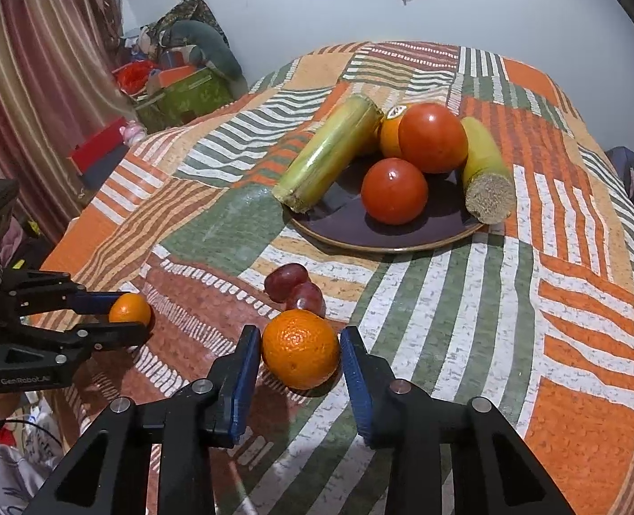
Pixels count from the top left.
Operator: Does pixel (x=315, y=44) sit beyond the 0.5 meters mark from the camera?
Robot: Yes
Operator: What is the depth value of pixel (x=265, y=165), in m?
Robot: 0.278 meters
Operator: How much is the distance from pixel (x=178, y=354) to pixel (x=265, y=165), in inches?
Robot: 8.1 inches
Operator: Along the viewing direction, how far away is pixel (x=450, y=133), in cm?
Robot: 14.7 centimeters
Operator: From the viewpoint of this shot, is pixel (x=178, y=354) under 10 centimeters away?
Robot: No
